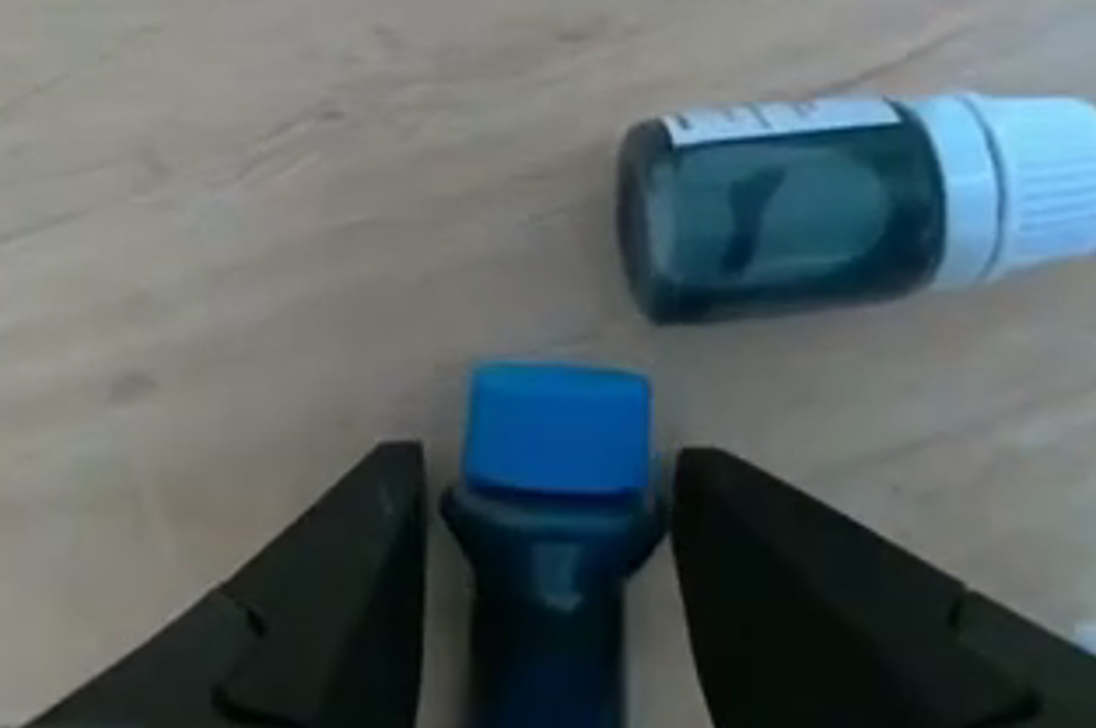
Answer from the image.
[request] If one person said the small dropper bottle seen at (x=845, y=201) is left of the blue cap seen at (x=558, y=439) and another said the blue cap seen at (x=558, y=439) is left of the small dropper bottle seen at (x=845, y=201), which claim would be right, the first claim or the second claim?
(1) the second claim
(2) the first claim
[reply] 1
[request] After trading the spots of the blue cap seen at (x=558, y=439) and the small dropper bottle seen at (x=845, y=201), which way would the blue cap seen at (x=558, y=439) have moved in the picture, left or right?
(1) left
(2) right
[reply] 2
